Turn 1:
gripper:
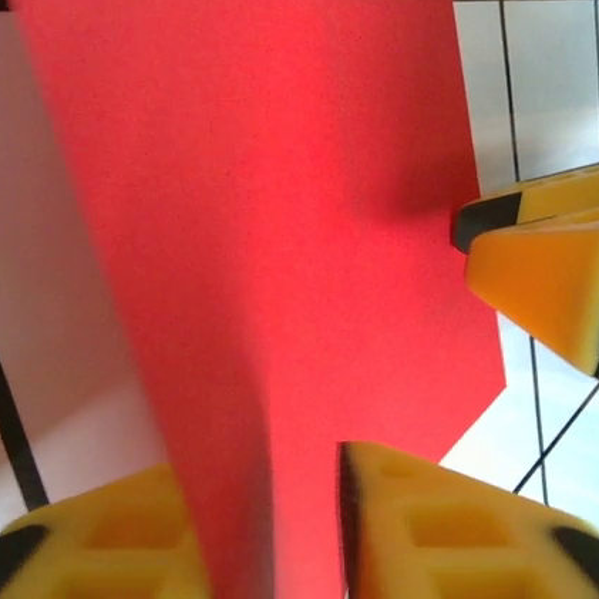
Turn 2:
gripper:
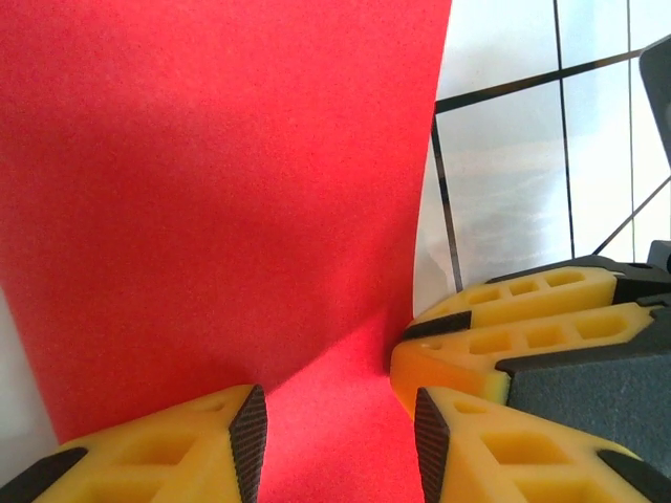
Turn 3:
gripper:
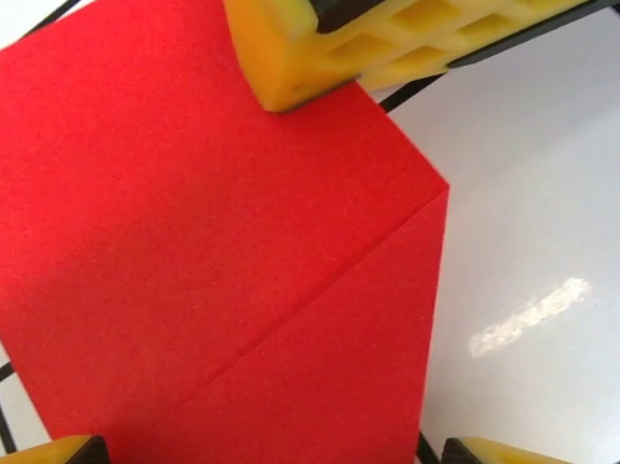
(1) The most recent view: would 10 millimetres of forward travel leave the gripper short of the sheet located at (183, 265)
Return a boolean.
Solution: true
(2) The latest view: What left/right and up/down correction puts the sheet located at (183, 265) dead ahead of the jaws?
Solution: 19 millimetres to the left; 29 millimetres up
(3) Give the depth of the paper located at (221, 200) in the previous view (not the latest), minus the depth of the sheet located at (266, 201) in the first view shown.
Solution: -36 millimetres
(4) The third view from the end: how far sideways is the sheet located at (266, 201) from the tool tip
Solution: 7 millimetres to the left
